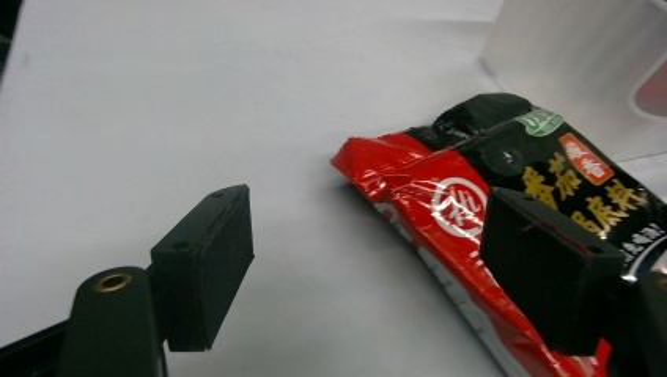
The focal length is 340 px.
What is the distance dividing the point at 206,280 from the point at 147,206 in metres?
0.108

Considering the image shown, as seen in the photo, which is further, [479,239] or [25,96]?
[25,96]

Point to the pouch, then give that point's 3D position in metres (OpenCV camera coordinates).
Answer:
[472,204], at (0.060, 0.007, 0.148)

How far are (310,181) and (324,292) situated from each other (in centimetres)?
6.0

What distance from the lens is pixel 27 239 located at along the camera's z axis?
0.461 feet

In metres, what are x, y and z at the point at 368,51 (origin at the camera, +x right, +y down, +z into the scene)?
(0.027, -0.106, 0.262)

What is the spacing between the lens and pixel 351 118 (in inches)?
8.49

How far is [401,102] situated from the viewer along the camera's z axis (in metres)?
0.234

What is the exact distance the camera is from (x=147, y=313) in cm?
5.6

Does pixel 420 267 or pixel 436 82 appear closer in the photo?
pixel 420 267

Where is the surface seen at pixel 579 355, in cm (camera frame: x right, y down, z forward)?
(5.1, 3.5, 7.1)

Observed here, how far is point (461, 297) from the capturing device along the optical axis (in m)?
0.142

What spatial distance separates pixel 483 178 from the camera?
157 mm

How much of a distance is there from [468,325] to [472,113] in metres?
0.121

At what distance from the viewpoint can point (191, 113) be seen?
196mm

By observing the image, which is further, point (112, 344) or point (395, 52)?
point (395, 52)

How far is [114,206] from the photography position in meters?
0.156

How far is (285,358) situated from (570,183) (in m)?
0.163
